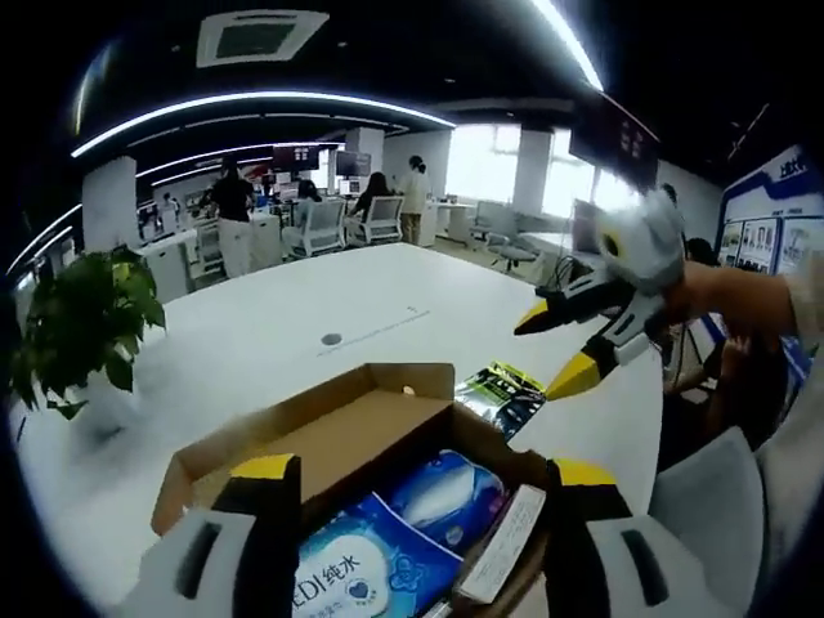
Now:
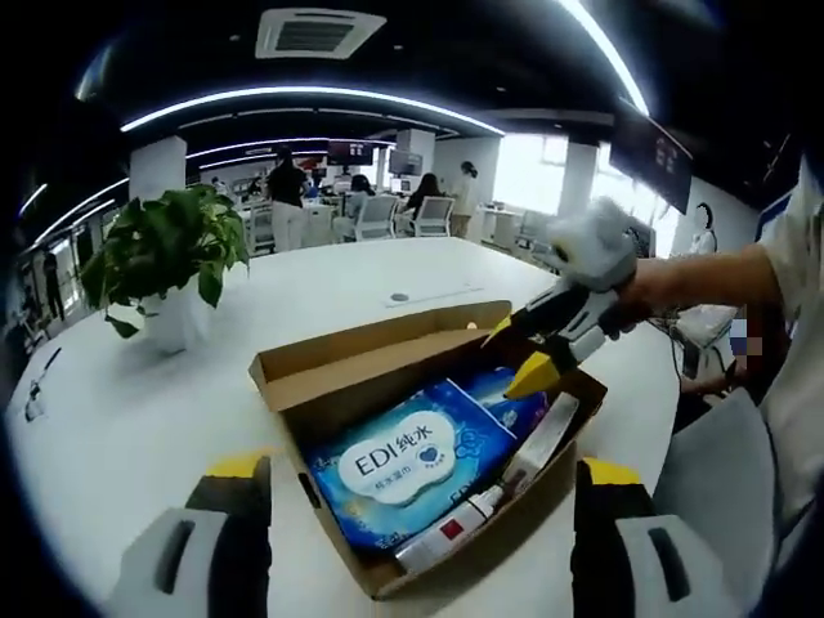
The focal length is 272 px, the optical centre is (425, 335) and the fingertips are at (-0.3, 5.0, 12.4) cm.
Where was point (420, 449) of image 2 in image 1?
[349, 584]
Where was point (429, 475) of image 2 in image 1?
[361, 613]
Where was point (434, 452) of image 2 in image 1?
[364, 588]
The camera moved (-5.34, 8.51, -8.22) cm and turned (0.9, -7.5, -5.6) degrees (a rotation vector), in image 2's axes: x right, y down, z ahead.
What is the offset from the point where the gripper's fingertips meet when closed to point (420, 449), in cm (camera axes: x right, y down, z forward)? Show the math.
In image 1: (349, 584)
Lens distortion: too large to triangulate
Depth ≈ 22.0 cm
Right of the camera ≈ -0.4 cm
Down from the camera ≈ 9.8 cm
Offset = (right, down, depth) − fingertips = (-0.4, 9.8, 22.0) − (-0.3, 5.0, 12.4) = (-0.1, 4.8, 9.6) cm
If I closed now, would that point be between the fingertips? no
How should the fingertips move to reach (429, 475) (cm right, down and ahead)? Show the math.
In image 1: (361, 613)
Lens distortion: too large to triangulate
Depth ≈ 20.0 cm
Right of the camera ≈ 0.3 cm
Down from the camera ≈ 11.3 cm
Offset = (right, down, depth) − fingertips = (0.3, 11.3, 20.0) − (-0.3, 5.0, 12.4) = (0.6, 6.3, 7.6) cm
If I closed now, would that point be between the fingertips? no
